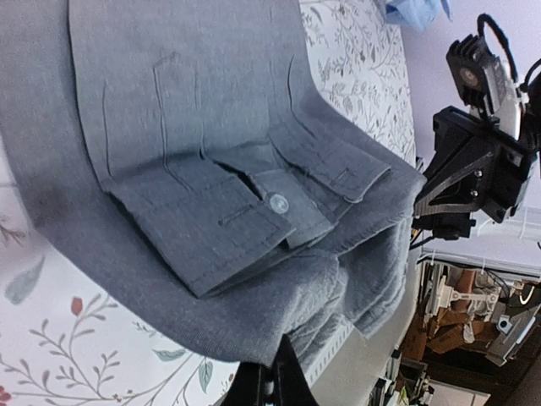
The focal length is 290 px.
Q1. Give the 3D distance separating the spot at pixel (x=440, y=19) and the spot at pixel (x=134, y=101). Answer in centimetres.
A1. 66.0 cm

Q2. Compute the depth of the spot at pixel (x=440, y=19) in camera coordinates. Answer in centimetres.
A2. 47.2 cm

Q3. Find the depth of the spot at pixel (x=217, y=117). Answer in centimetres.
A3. 18.0 cm

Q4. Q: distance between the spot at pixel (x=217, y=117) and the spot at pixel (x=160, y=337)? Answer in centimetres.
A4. 15.1 cm

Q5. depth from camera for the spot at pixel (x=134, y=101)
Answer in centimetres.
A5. 13.9 cm

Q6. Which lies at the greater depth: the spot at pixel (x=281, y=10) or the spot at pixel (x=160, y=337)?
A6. The spot at pixel (x=281, y=10)

